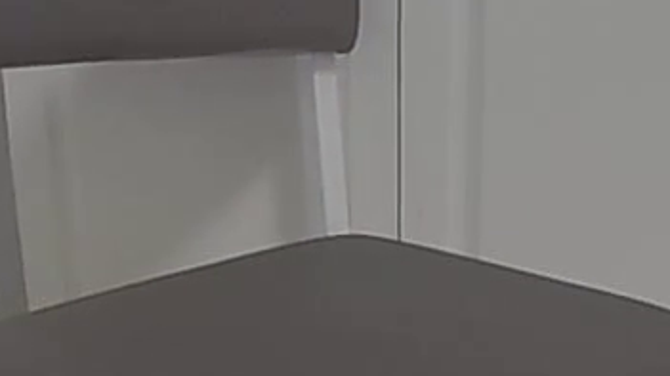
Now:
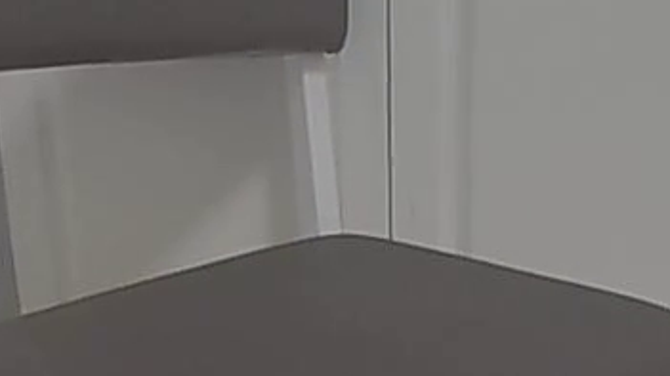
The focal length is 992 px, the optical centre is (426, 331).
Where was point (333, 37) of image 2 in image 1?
[343, 37]
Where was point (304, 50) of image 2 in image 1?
[314, 50]
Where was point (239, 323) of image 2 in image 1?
[247, 322]
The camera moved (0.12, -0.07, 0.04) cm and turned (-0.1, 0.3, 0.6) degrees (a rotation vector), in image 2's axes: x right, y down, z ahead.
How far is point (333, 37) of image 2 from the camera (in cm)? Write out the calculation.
In image 1: (343, 37)
Lens distortion: too large to triangulate
Estimated depth ≈ 82.0 cm
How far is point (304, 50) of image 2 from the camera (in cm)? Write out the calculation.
In image 1: (314, 50)
Lens distortion: small
Without the rotation = (314, 50) rotated by (0.1, -0.3, -0.6) degrees = (306, 49)
Disparity in x = 306 - 304 = 2 px, too small to triangulate
Estimated depth ≈ 81.0 cm
